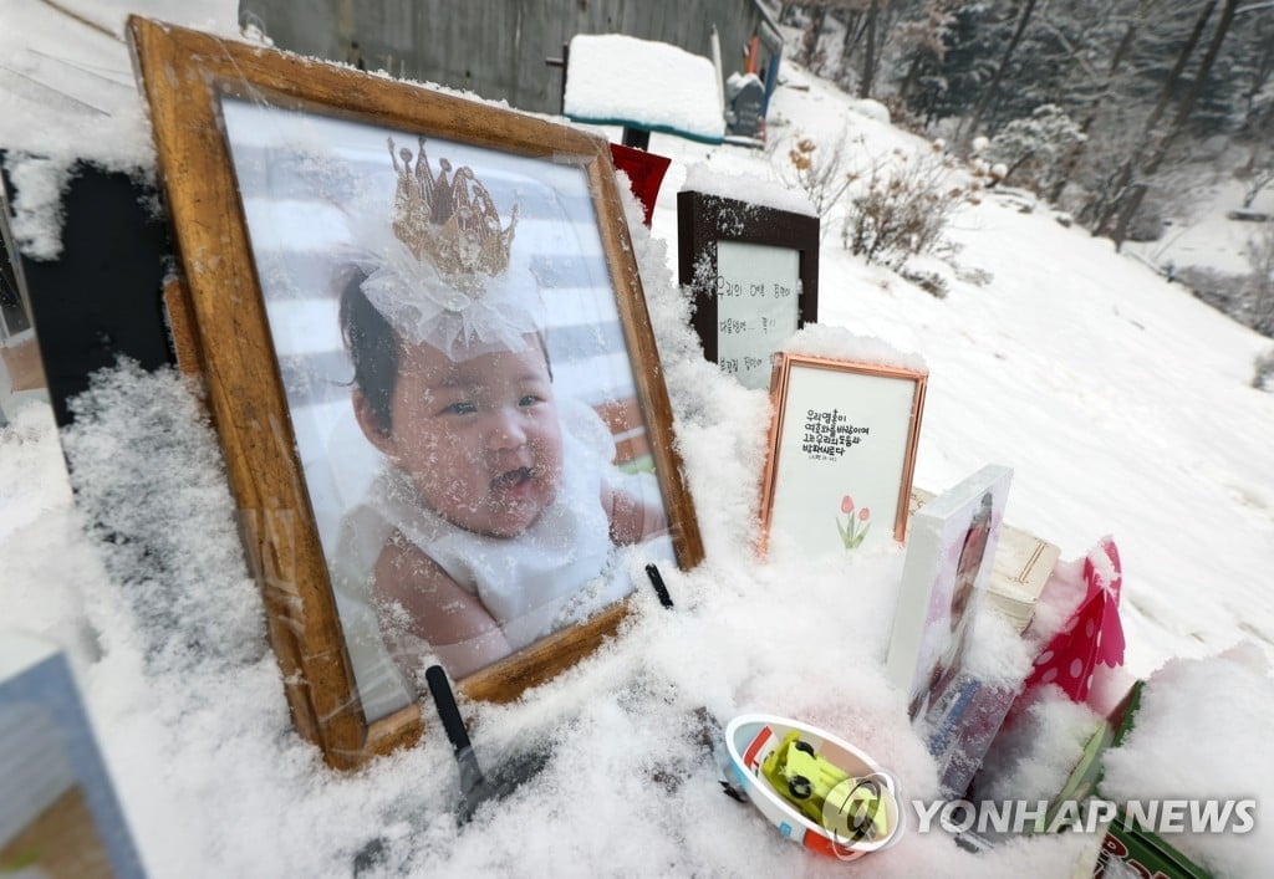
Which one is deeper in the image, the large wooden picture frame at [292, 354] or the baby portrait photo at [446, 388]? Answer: baby portrait photo
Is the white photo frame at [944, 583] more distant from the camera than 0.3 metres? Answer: yes
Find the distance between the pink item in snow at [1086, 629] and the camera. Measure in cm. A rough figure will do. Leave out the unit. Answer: 53
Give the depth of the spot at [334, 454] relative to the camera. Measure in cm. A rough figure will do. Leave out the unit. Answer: 35
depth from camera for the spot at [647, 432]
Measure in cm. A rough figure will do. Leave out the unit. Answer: 51
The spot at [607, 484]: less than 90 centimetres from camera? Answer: yes
